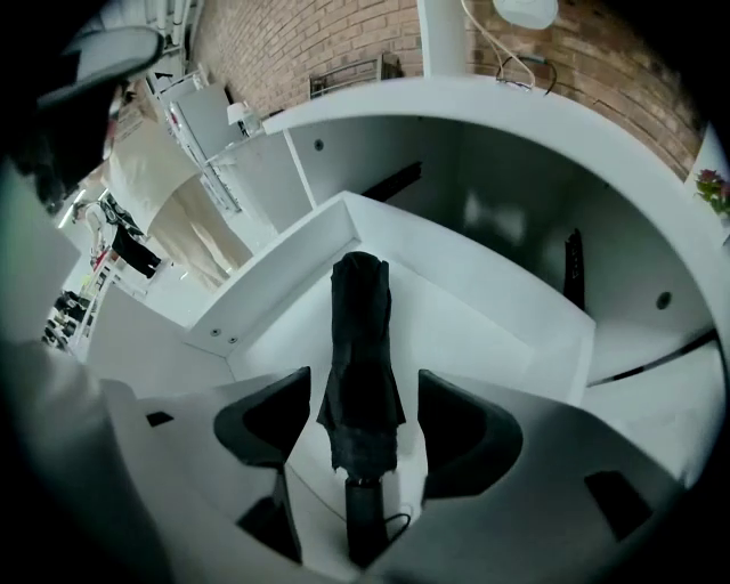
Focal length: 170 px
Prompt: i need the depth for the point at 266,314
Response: I'd estimate 240 millimetres.

